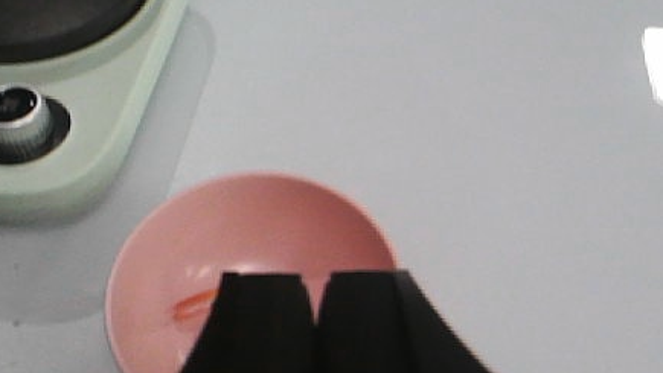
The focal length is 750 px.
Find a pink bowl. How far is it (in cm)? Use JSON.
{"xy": [247, 223], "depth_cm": 39.2}
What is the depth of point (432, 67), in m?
0.527
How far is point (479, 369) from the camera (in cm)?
8.6
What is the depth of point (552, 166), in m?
0.470
